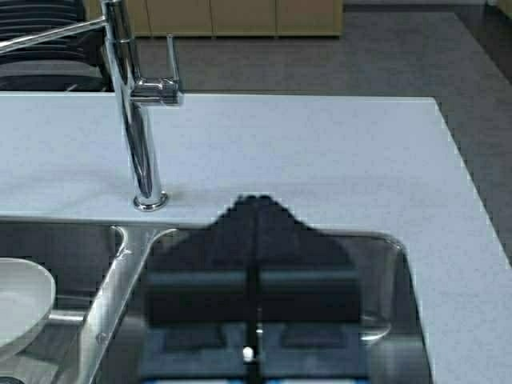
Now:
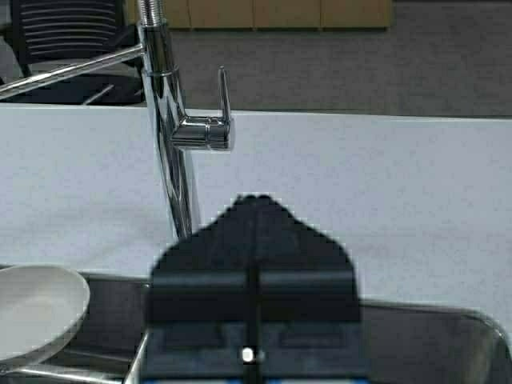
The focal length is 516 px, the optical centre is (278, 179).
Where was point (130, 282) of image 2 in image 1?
[98, 224]
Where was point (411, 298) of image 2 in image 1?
[332, 226]
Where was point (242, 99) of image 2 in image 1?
hidden
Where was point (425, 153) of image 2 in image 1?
[353, 124]
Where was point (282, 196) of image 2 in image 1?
[229, 158]
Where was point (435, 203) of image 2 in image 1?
[358, 160]
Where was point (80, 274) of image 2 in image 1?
[56, 216]
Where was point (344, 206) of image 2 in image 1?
[282, 164]
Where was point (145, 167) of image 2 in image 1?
[109, 139]
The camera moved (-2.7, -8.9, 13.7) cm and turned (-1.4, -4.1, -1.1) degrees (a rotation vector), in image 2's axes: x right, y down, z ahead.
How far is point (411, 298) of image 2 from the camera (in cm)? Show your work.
Match in image 1: (332, 226)
Lens distortion: small
Without the rotation = (332, 226) rotated by (1.4, 4.1, 1.1) degrees = (369, 215)
Disparity in y = 215 − 298 = -83 px
Pixels from centre = 215 − 179 = 36 px
Depth = (focal length × move down − pixels from centre × move ahead) ÷ disparity = (516 × (-8.9) − 36 × 13.7) ÷ (-83) = (-4592.4 − 493.2) ÷ (-83) = -5085.6 ÷ (-83) = 61.3 cm
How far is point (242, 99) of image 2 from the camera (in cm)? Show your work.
Match in image 1: hidden, so can't triangulate
Depth ≈ 338.3 cm
